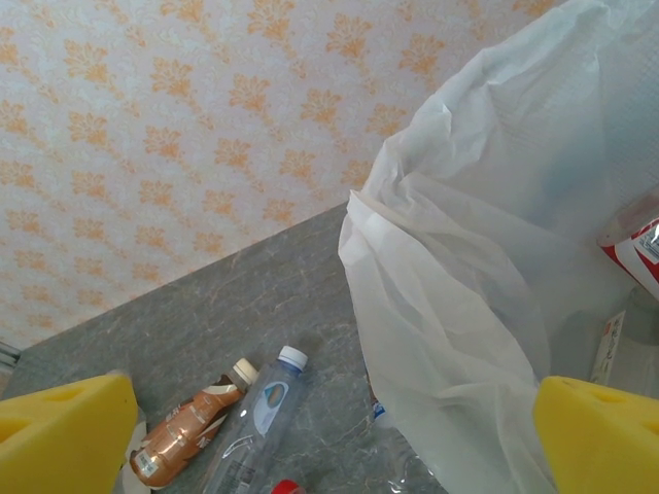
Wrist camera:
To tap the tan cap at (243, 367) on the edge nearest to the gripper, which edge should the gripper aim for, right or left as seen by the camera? right
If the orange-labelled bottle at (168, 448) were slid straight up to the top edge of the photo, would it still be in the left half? yes
